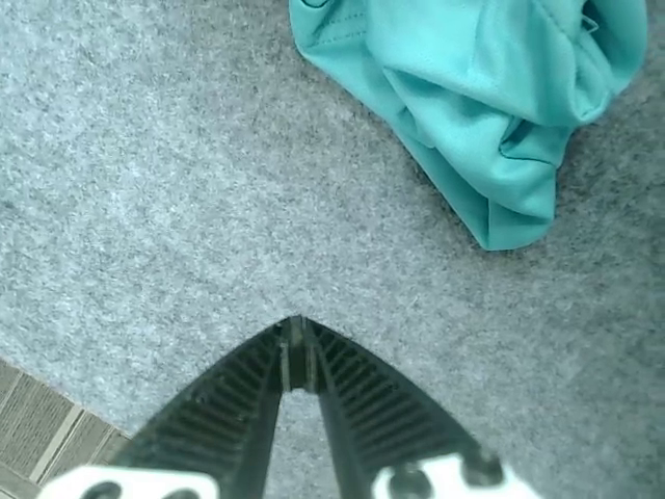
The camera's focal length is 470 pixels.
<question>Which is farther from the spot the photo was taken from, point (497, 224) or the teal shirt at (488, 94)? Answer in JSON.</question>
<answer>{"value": "point (497, 224)"}</answer>
